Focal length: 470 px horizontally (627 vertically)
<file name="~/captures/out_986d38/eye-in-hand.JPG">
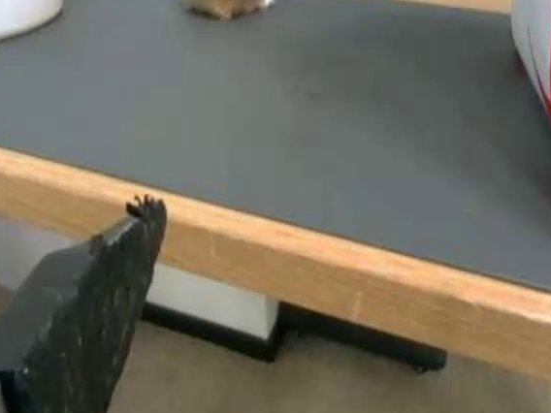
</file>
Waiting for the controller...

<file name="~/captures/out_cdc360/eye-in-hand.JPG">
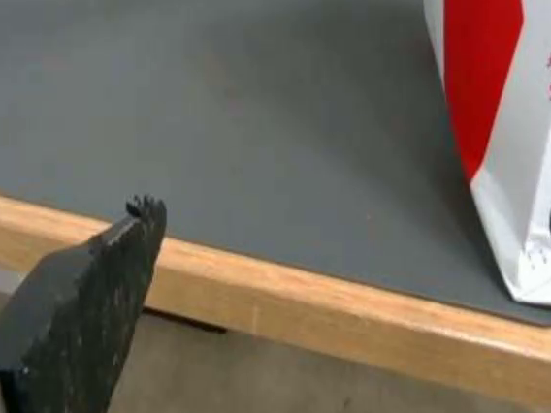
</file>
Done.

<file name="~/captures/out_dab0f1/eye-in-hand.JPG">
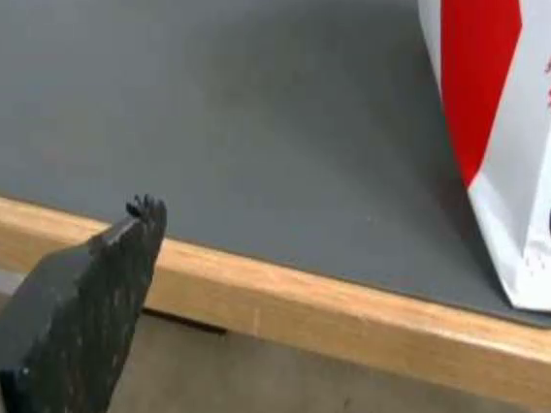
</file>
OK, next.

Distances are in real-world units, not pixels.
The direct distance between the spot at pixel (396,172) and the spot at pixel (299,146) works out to 2.5 in.
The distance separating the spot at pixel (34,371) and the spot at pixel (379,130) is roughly 10.8 in.
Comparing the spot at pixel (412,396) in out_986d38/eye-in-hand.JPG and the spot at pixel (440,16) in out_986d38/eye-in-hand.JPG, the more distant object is the spot at pixel (412,396) in out_986d38/eye-in-hand.JPG.
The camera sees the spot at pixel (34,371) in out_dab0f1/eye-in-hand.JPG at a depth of 3.1 in.
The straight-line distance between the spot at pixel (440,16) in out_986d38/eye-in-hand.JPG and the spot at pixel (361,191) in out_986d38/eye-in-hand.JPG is 12.3 in.
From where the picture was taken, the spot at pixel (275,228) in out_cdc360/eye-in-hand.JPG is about 10.0 in away.
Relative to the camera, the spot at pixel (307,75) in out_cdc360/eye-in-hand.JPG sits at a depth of 14.8 in.
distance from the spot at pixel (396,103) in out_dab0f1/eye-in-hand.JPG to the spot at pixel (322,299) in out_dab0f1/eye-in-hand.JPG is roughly 6.6 in
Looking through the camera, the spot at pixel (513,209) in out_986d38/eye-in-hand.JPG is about 9.7 in away.
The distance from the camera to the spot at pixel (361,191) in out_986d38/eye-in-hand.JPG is 10.3 in.
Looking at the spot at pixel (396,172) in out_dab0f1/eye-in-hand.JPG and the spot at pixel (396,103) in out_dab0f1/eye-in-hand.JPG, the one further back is the spot at pixel (396,103) in out_dab0f1/eye-in-hand.JPG.
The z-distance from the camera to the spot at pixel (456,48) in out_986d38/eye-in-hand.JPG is 16.9 in.
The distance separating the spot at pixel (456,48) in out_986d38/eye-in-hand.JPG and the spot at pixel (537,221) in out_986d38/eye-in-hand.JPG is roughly 8.9 in.
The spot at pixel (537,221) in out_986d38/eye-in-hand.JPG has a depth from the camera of 9.4 in.
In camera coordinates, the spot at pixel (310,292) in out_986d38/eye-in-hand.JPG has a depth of 9.2 in.
